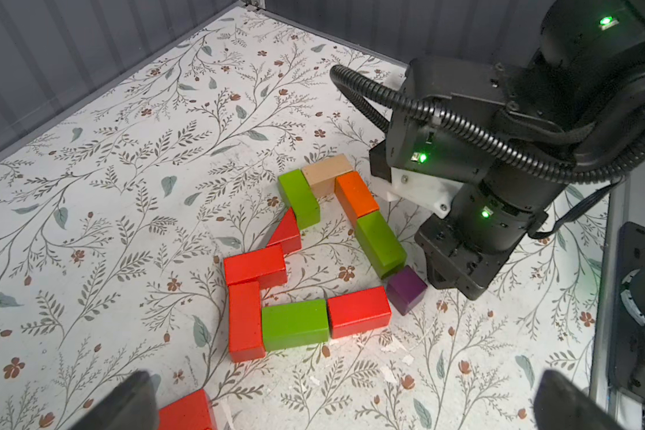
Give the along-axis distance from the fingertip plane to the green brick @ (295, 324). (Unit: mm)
195 millimetres
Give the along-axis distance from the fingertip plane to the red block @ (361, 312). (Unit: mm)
208 millimetres
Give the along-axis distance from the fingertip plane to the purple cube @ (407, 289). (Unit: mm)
235 millimetres
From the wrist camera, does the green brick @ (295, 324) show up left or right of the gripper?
left
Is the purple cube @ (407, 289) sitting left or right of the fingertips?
right
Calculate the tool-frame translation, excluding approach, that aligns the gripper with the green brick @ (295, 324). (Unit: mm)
left by 44 millimetres; down by 191 millimetres
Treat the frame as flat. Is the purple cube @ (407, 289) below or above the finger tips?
above
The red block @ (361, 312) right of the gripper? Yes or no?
yes
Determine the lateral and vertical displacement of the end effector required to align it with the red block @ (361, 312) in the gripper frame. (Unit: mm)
right by 17 millimetres; down by 191 millimetres
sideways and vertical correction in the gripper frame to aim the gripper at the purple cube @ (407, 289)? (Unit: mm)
right by 64 millimetres; down by 189 millimetres
